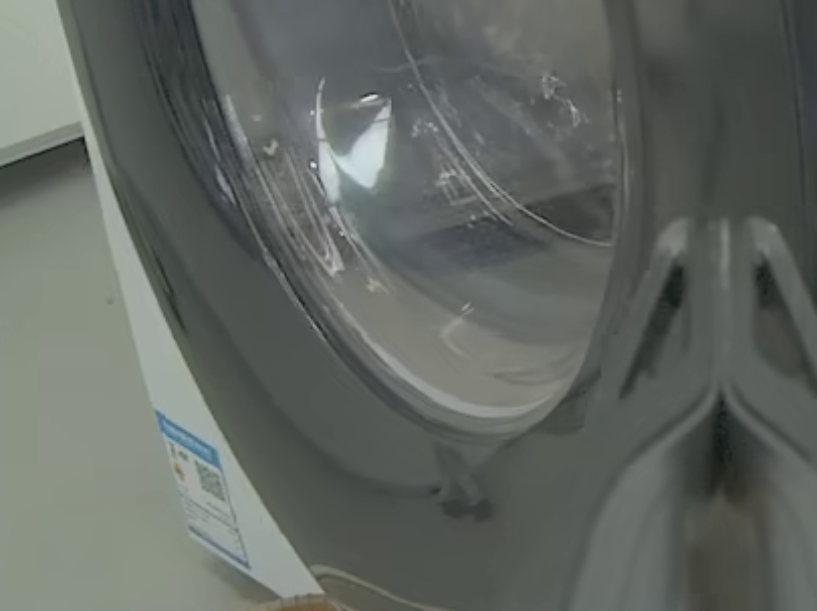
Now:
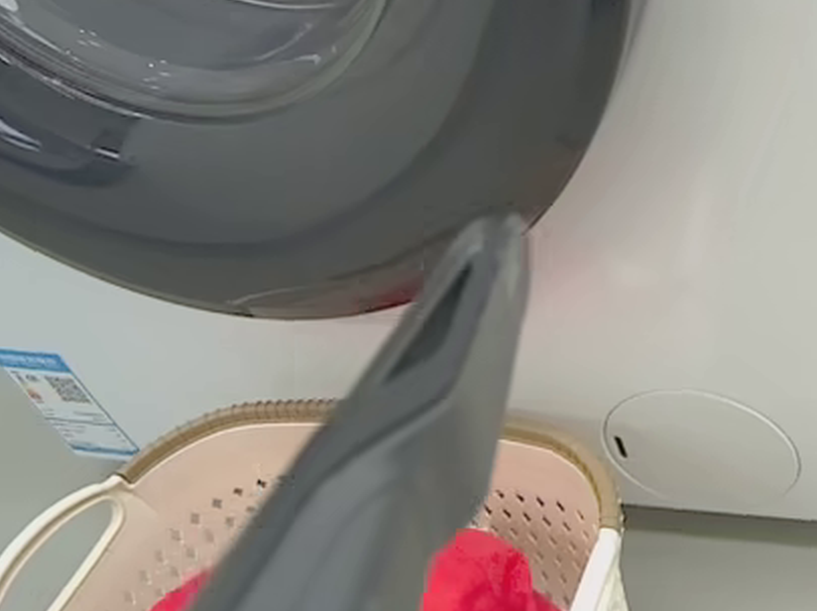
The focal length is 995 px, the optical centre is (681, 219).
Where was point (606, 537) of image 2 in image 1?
out of view
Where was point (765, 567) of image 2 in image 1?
out of view
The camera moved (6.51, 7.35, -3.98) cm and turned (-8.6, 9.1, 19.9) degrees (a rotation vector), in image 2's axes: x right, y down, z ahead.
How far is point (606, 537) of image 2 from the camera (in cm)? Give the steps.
In image 1: out of view, so can't triangulate
Estimated depth ≈ 43.7 cm
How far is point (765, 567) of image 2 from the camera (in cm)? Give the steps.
In image 1: out of view, so can't triangulate
Estimated depth ≈ 58.4 cm
